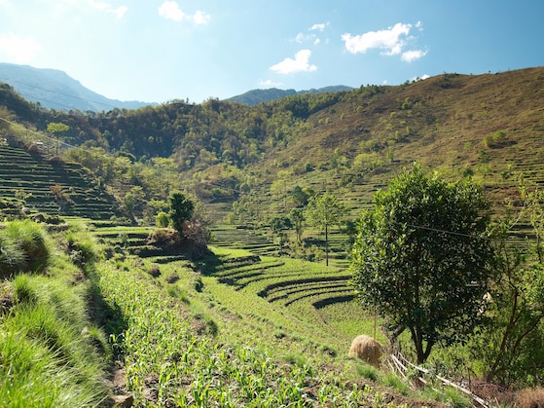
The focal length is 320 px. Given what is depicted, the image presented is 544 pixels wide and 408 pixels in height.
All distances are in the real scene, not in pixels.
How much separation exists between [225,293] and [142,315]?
74.1ft

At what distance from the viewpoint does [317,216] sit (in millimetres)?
61143

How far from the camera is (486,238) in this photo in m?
11.6

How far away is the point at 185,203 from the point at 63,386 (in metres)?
43.7

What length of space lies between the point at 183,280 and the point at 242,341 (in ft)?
70.1

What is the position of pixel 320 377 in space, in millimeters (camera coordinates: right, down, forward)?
(993, 3513, 6539)

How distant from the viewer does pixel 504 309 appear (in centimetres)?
1329

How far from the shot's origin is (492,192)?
2164 inches

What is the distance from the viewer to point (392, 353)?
1284 centimetres

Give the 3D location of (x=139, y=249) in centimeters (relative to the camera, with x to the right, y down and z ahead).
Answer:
(-1682, 584, 4179)

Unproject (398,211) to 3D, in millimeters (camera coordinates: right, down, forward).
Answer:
(4874, 303, 12314)

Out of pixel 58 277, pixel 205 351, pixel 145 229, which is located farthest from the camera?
pixel 145 229

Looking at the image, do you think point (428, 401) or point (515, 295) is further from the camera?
point (515, 295)

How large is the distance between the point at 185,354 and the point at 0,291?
118 inches

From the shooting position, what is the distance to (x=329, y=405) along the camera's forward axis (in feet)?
18.1

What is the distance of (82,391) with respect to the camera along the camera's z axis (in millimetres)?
3390

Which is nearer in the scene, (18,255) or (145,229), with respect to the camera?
(18,255)

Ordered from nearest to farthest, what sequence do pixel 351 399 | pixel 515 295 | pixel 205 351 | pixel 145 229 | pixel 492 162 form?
pixel 351 399
pixel 205 351
pixel 515 295
pixel 145 229
pixel 492 162

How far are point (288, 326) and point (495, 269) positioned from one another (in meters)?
13.0

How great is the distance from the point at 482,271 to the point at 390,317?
4.02 m

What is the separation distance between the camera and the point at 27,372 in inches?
117

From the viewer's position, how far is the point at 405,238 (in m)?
11.8

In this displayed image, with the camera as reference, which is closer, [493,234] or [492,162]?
[493,234]
